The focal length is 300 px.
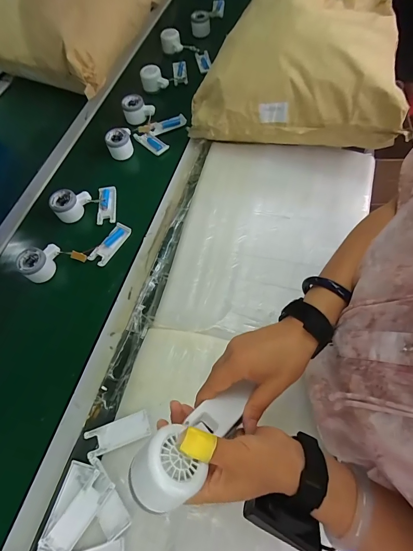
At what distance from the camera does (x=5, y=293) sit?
74.7 cm

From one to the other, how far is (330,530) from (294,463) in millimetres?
72

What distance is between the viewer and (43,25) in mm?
781

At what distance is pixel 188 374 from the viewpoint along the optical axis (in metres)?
0.521

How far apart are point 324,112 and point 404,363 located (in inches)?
20.94

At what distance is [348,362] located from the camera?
0.308 metres

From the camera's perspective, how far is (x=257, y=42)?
1.943ft

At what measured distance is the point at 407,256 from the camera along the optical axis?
261mm

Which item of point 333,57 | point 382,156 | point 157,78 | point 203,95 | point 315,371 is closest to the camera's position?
point 315,371

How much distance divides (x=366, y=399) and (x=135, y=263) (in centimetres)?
48.3

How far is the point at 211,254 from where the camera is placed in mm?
635

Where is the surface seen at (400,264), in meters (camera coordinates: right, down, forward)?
(0.170, -0.009, 0.267)

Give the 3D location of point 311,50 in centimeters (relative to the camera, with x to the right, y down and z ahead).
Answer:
(20.0, -42.8, 58.2)

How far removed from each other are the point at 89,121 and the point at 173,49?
0.338m

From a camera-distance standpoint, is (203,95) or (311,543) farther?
(203,95)

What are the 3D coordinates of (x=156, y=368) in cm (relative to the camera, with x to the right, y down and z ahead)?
(-8.6, 16.1, 52.8)

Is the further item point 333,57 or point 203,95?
point 203,95

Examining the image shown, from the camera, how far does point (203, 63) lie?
912mm

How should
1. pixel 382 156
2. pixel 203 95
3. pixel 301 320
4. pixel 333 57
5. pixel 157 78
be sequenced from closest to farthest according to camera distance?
pixel 301 320 < pixel 333 57 < pixel 203 95 < pixel 157 78 < pixel 382 156

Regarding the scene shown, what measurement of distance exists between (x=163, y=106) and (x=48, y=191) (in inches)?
15.99

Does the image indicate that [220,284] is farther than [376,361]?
Yes

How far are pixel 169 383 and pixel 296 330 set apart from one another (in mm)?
279

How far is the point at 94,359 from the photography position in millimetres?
552
